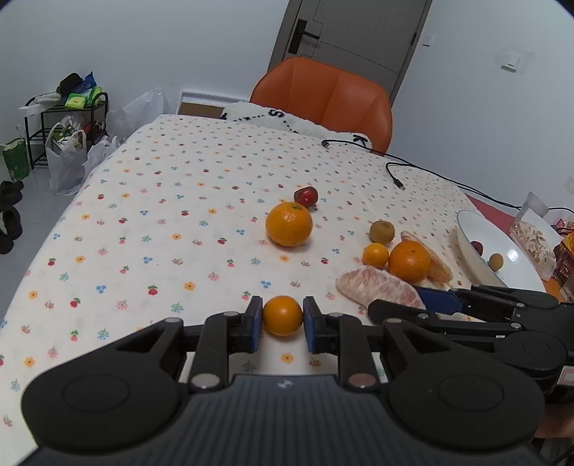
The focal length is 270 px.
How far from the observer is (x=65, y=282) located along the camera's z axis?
13.8 centimetres

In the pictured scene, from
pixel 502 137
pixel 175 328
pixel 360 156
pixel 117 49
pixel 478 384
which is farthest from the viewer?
pixel 117 49

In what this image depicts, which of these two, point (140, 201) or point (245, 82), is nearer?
point (140, 201)

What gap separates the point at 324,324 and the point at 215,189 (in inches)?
8.02

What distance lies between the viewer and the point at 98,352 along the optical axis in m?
0.061

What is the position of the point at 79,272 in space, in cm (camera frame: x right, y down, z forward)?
(-14.6, 2.3, 14.8)

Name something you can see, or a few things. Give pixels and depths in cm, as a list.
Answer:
- small tangerine [282,315]: 14.2 cm
- bench [179,215]: 22.5 cm

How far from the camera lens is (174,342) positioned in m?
0.083

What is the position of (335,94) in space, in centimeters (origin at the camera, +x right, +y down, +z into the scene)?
(17.7, -50.8, 82.5)

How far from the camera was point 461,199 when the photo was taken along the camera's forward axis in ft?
1.775

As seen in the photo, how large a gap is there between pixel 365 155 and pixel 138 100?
4.299ft

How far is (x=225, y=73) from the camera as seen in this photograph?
54.25 inches

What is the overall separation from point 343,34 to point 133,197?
170.3 centimetres

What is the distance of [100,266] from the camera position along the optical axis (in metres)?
0.159

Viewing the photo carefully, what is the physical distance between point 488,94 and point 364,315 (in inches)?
53.19

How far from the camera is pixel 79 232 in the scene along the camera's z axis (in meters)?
0.173

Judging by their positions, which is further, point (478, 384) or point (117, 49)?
point (117, 49)

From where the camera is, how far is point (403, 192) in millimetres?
427
